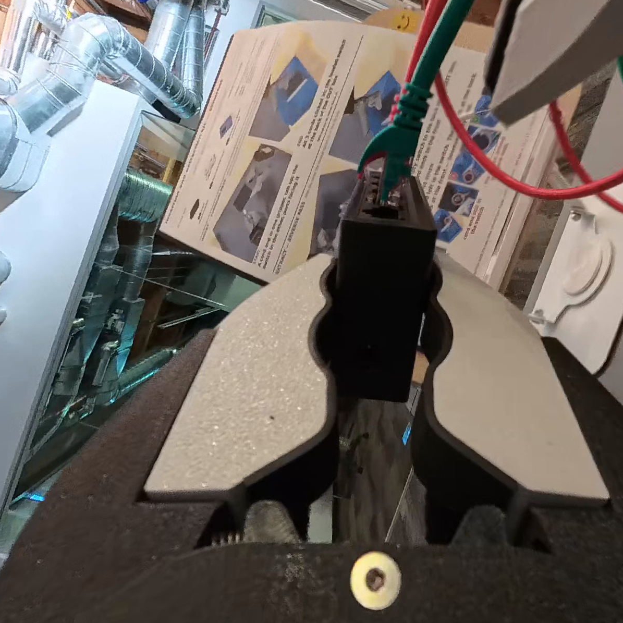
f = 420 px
<question>What's the depth of the point at (173, 33) in this frame? Tell me briefly.</question>
<answer>Estimated at 3.18 meters.</answer>
<question>Looking from the camera, how much further away is the point at (57, 470) than the point at (55, 343)? Tell me briefly.</question>
<answer>Estimated 1.67 meters.</answer>
<question>Between the point at (12, 10) and the point at (485, 402), how far is it? Tell me briefly.</question>
<answer>Just about 3.05 meters.</answer>
<question>between the point at (12, 10) and the point at (489, 229) which is further from camera
Answer in a sentence.</question>
<answer>I think the point at (12, 10).</answer>
<question>Can you tell me whether the point at (485, 402) or the point at (64, 99) is closer to the camera? Tell me briefly.</question>
<answer>Going with the point at (485, 402).</answer>
